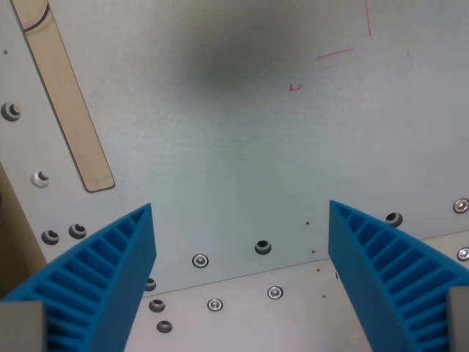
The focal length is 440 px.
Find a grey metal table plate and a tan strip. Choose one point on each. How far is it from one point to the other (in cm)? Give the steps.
Grey metal table plate: at (234, 146), depth ~ 49.8 cm
Tan strip: at (66, 103), depth ~ 47.4 cm
Gap across the image ~ 18.4 cm
Depth gap = 49.8 - 47.4 = 2.4 cm
Distance = sqrt(gap across the image**2 + depth gap**2) = sqrt(18.4**2 + 2.4**2) = 18.6 cm
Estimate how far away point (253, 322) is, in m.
0.621
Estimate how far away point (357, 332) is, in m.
0.633
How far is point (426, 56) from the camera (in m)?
0.457
